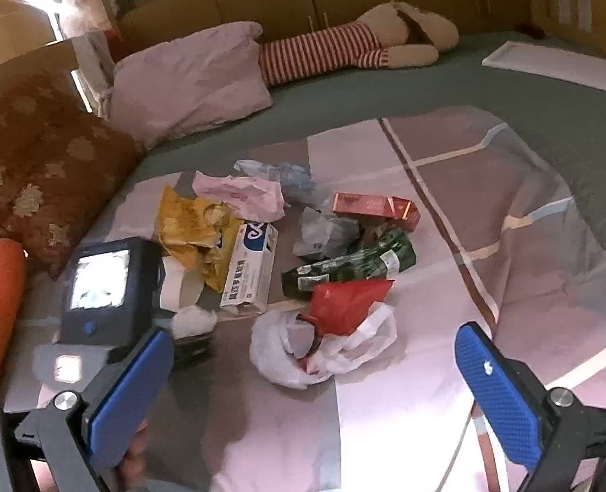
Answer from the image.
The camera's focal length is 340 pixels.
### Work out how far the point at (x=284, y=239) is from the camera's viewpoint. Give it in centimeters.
About 44.2 cm from the camera.

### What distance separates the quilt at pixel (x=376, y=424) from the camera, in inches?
About 9.6 in.

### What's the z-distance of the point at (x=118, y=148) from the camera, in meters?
The camera is 0.719 m from the point at (x=118, y=148).

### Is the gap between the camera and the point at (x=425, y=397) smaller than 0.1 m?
no

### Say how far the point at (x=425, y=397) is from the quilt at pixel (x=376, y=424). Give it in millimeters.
Close to 46 mm.

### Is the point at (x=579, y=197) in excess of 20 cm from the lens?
yes

